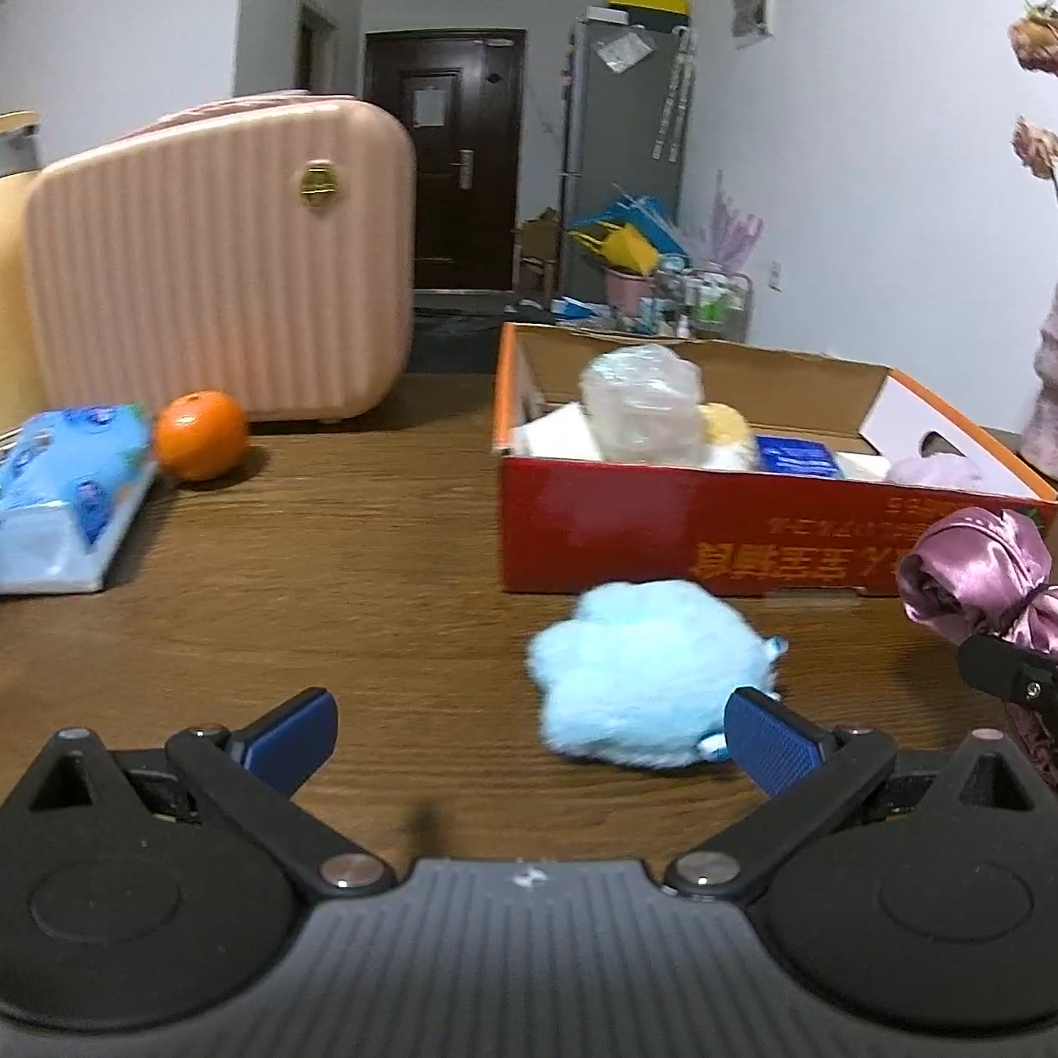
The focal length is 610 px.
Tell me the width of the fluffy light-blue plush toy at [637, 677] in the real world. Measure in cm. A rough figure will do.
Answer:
around 9 centimeters
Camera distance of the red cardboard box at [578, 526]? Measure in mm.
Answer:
around 259 millimeters
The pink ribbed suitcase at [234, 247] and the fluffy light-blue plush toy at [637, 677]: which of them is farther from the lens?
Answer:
the pink ribbed suitcase
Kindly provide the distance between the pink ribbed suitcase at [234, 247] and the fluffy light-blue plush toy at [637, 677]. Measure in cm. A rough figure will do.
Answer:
around 36 centimeters
